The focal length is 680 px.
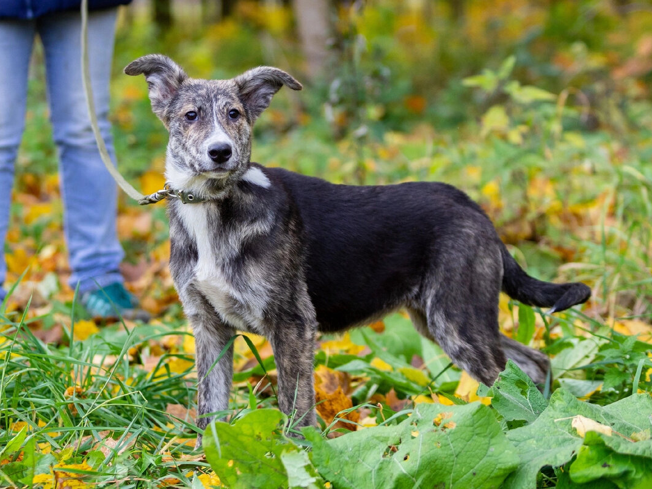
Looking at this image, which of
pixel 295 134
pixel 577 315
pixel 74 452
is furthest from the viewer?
pixel 295 134

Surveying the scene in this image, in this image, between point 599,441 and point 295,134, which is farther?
point 295,134

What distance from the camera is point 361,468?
2.28m

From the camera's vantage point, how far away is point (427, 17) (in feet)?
56.5

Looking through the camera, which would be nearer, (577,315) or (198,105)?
(198,105)

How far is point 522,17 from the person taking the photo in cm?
1393

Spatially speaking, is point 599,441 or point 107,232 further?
point 107,232

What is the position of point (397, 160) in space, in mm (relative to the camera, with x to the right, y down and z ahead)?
(786, -923, 7511)

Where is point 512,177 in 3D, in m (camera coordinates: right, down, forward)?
(1.49, -0.53, 5.48)

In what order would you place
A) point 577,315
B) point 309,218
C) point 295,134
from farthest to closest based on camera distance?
1. point 295,134
2. point 577,315
3. point 309,218

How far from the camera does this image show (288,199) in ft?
10.2

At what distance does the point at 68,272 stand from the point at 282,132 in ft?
17.3

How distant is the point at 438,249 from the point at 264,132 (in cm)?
717

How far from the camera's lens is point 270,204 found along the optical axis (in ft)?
9.95

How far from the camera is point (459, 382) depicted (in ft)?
11.6

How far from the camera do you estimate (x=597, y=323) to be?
140 inches

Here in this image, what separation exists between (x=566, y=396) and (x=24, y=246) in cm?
480

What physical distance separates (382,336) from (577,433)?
6.09 feet

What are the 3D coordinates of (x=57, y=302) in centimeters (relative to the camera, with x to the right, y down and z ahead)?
(-177, 38, 448)

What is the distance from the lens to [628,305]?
4375 millimetres

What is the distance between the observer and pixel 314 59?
10866mm

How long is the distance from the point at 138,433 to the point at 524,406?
1519 mm

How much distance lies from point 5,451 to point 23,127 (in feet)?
8.37
